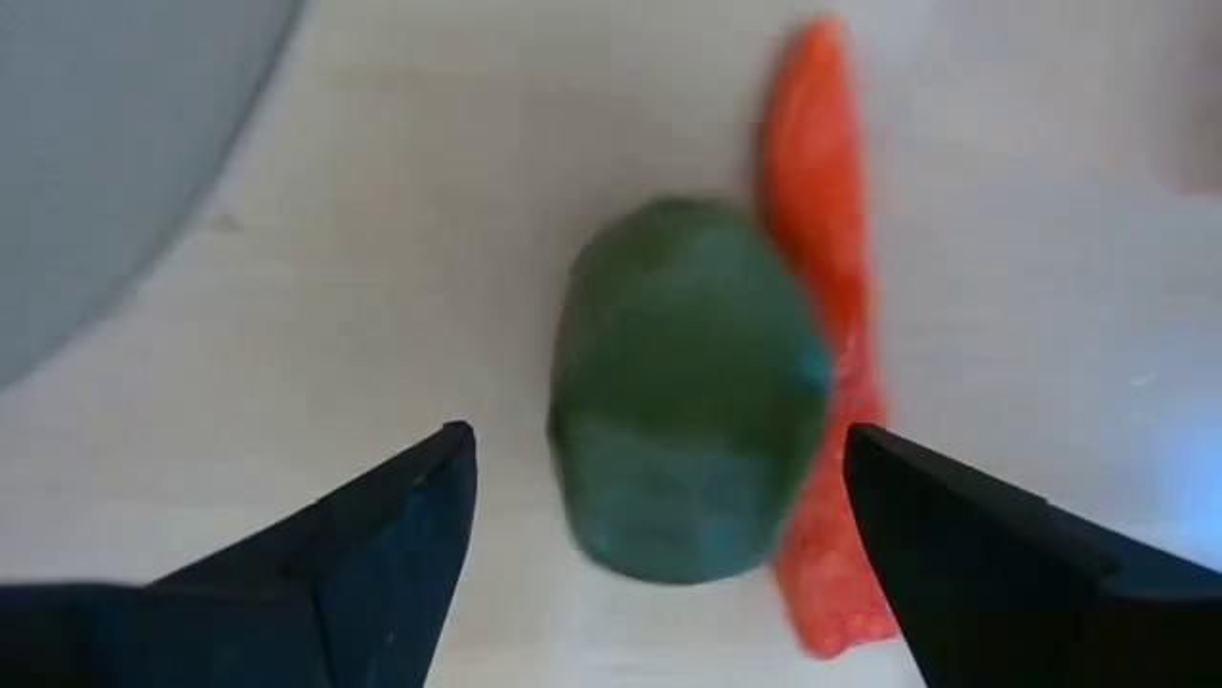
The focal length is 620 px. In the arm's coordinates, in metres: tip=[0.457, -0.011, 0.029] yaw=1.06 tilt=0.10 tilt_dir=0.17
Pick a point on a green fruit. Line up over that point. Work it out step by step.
Green fruit: at (694, 371)
Going straight down, the gripper lands at: (669, 449)
Offset right in the picture: about 0.001 m
Offset up in the picture: about 0.020 m
Picture right, in the arm's axes = (cos(yaw), sin(yaw)) = (cos(1.06), sin(1.06)) = (0.489, 0.872)
Picture up, in the arm's axes = (-sin(yaw), cos(yaw)) = (-0.872, 0.489)
Move = offset right * picture right + offset up * picture up = 0.001 * (0.489, 0.872) + 0.020 * (-0.872, 0.489) = (-0.017, 0.011) m
New position = tip + move = (0.457, -0.011) + (-0.017, 0.011) = (0.440, 0.000) m
Distance to move = sqrt((-0.017)^2 + 0.011^2) = 0.02025 m
Lined up to begin with (within 0.02 m)? 0.02025 >= 0.02, so no
